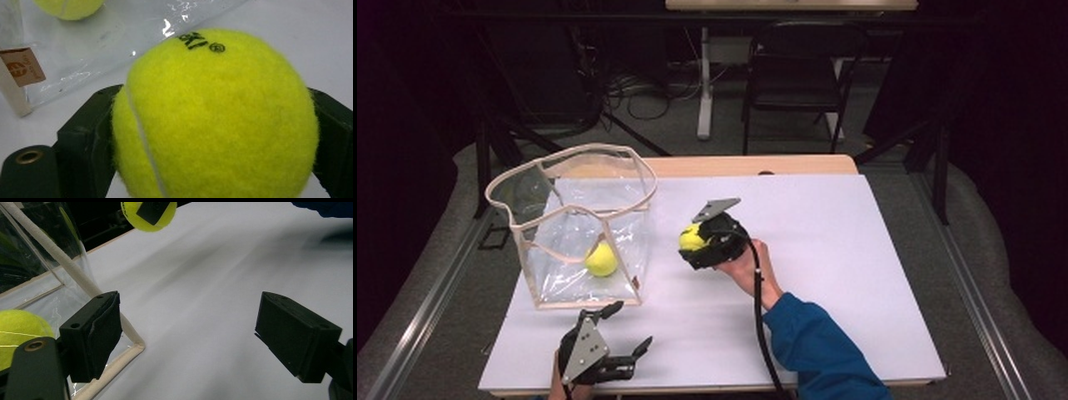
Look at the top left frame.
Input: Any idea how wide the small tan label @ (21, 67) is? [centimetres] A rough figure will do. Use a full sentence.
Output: The real-world width of the small tan label @ (21, 67) is close to 2 cm.
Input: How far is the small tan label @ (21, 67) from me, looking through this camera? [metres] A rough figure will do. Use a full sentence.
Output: In camera coordinates, the small tan label @ (21, 67) has a depth of 0.17 m.
